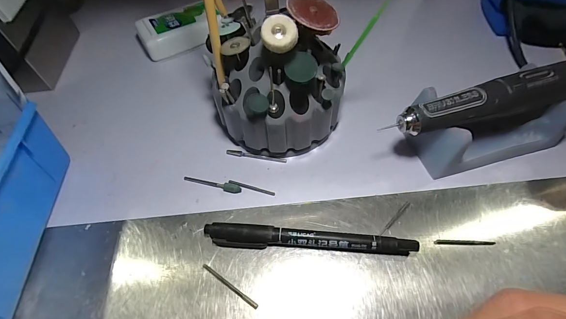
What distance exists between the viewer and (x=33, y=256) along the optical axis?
7.93 inches

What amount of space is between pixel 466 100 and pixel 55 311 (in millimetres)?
295

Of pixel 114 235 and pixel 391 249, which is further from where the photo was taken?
pixel 114 235

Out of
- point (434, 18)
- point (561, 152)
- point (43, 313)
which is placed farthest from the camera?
point (434, 18)

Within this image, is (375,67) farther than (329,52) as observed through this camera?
Yes

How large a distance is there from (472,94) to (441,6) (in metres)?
0.23

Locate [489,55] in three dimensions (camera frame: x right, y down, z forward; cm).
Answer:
(20.5, -10.2, 30.2)

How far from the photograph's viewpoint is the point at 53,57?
0.30m

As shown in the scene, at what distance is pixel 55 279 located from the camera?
19.5 cm

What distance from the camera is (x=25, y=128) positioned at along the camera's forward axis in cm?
19.2

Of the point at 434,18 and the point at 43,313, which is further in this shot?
the point at 434,18

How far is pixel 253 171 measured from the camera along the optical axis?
0.782ft

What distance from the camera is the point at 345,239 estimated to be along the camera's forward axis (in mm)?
194

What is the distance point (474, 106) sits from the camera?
204mm

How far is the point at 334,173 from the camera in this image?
0.774 ft

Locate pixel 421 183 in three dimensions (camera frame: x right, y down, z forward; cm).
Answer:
(10.4, 1.8, 22.8)

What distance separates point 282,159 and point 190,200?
7.7 cm

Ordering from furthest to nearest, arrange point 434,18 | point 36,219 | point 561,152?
point 434,18, point 561,152, point 36,219

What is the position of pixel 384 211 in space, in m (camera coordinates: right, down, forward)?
(0.072, 0.037, 0.216)

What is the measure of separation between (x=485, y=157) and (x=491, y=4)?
0.21 m

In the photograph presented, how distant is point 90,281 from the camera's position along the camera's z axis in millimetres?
195

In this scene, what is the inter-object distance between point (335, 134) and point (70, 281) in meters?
0.22

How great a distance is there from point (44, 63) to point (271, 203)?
0.26 meters
